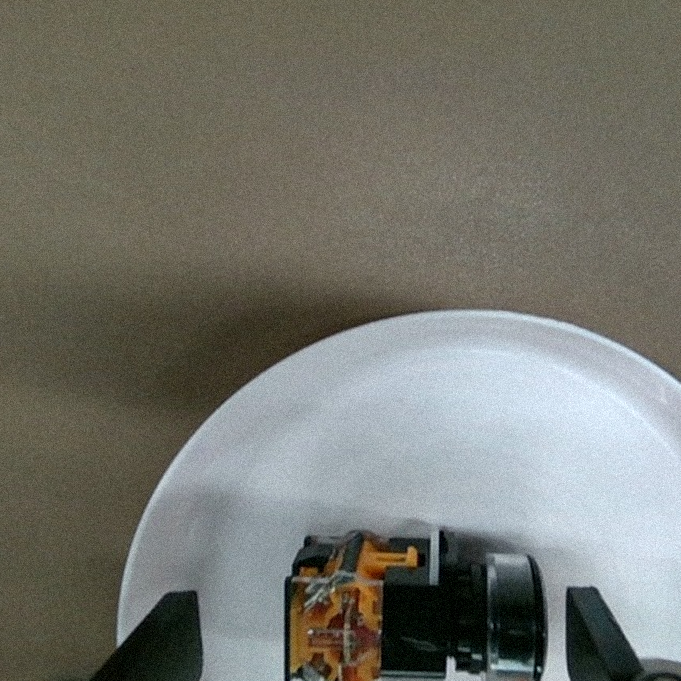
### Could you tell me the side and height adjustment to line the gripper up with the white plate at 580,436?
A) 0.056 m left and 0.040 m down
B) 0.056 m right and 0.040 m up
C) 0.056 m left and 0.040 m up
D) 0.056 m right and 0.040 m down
B) 0.056 m right and 0.040 m up

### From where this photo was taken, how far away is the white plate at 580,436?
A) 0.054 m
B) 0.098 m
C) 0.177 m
C) 0.177 m

